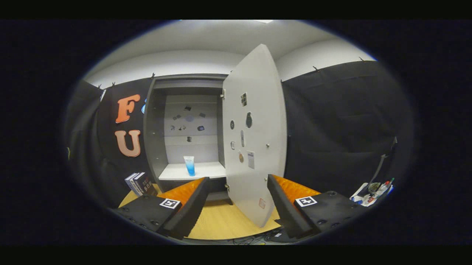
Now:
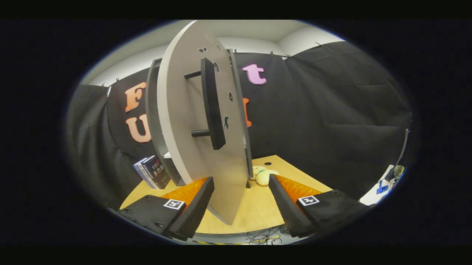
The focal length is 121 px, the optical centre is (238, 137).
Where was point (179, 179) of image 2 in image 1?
hidden
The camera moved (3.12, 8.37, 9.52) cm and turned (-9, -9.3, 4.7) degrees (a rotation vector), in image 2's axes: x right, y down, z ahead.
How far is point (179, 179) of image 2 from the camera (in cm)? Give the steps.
Same point in image 1: hidden, so can't triangulate
Depth by eye ≈ 58.8 cm
